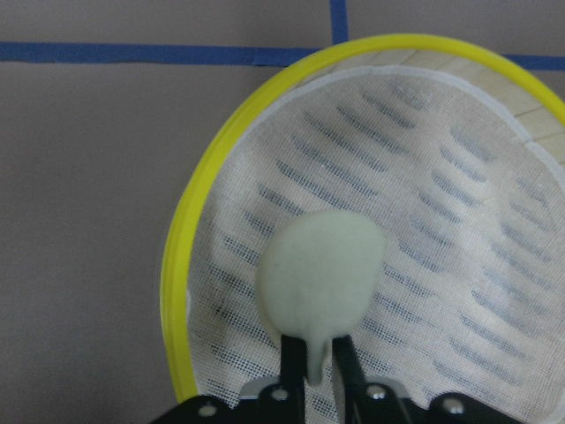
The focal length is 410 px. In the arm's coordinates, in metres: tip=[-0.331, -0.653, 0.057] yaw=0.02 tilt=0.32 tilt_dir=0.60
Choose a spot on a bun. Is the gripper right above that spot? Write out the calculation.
Bun: pixel (323, 273)
Where the gripper would land: (316, 360)
Gap right in the picture: about 0.004 m
Gap up in the picture: about 0.034 m
Picture right, in the arm's axes = (cos(yaw), sin(yaw)) = (cos(0.02), sin(0.02)) = (1.000, 0.020)
Picture up, in the arm's axes = (-sin(yaw), cos(yaw)) = (-0.020, 1.000)
Move = gap right * picture right + gap up * picture up = 0.004 * (1.000, 0.020) + 0.034 * (-0.020, 1.000) = (0.003, 0.034) m
Target = tip + move = (-0.331, -0.653) + (0.003, 0.034) = (-0.328, -0.619) m
Length of the move = sqrt(0.003^2 + 0.034^2) = 0.034 m
Lined up (within 0.02 m)? 0.034 >= 0.02, so no
